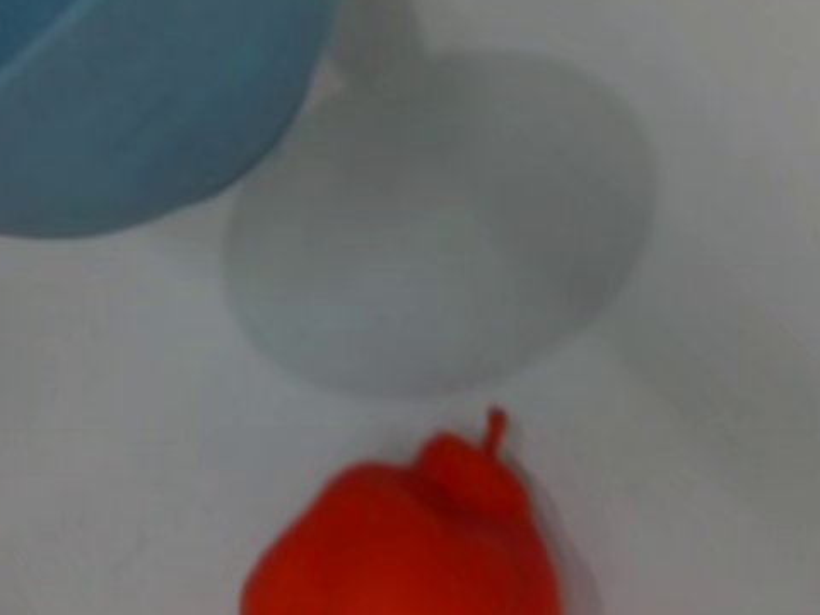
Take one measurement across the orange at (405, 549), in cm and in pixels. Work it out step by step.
True size ≈ 7.4 cm
Edges: (270, 549), (547, 549)
Apparent size = 547 - 270 = 277 px
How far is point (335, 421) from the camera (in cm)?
33.0
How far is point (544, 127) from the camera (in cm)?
37.1
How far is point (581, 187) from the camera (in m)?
0.353
